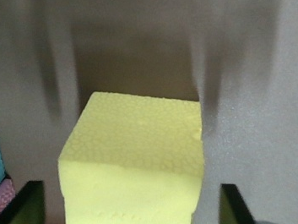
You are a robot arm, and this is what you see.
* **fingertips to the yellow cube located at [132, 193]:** 0.04 m
